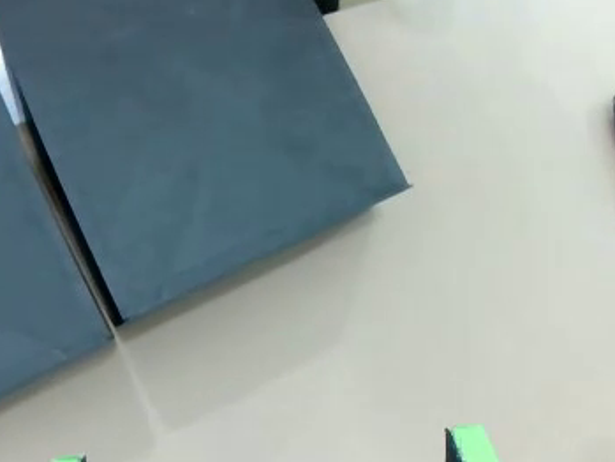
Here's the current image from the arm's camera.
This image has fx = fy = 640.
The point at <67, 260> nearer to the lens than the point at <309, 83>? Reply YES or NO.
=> YES
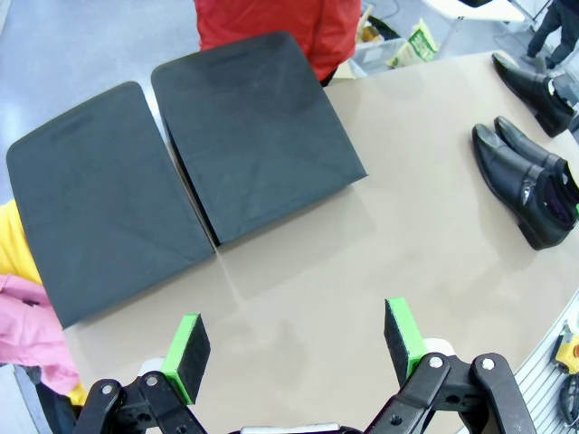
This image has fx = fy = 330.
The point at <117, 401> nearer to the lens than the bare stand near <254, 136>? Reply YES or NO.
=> YES
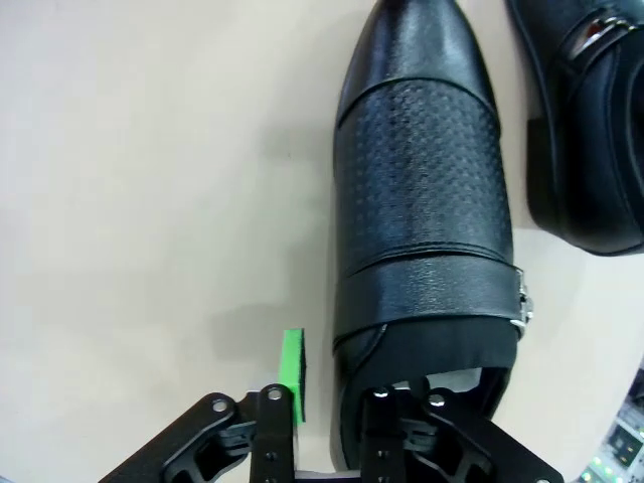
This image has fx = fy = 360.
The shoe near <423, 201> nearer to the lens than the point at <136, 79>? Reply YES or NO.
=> YES
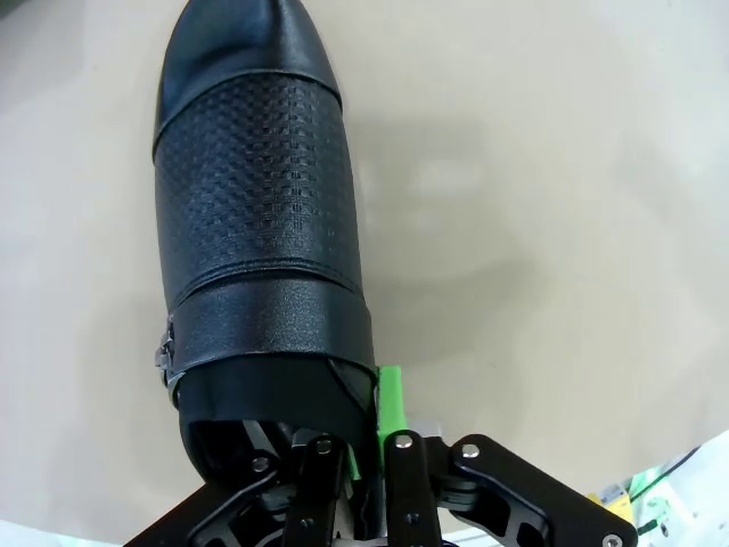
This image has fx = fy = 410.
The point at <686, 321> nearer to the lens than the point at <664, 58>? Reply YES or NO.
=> NO
